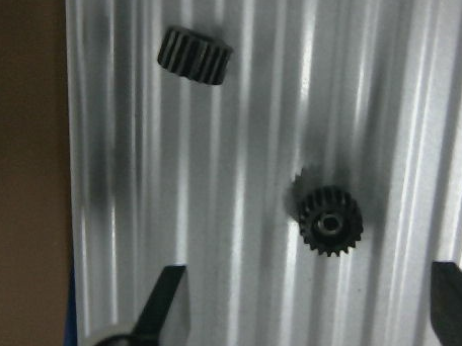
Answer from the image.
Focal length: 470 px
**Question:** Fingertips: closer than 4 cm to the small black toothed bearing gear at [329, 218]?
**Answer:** Yes.

